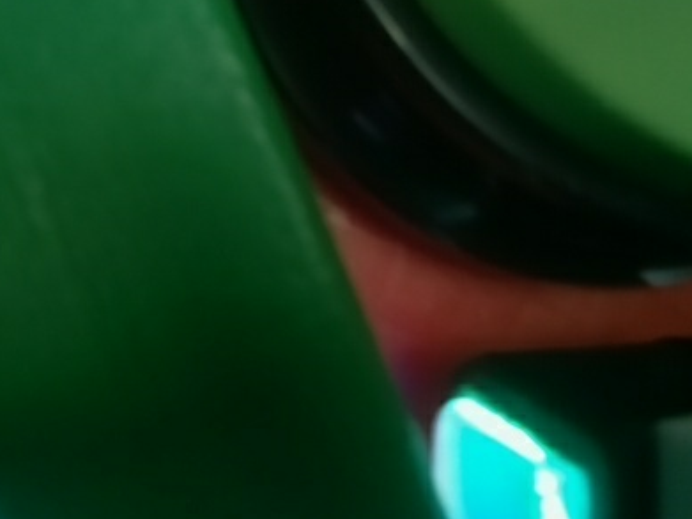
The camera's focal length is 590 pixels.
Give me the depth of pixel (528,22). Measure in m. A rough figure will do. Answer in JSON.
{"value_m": 0.04}
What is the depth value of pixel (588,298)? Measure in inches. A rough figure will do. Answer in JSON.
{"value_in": 3}
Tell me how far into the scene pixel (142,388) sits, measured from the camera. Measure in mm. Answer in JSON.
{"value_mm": 40}
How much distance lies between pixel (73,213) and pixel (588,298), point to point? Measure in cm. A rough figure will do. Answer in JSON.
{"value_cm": 6}
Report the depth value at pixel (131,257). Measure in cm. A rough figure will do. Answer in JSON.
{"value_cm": 4}
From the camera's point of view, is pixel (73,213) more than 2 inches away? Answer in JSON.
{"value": false}
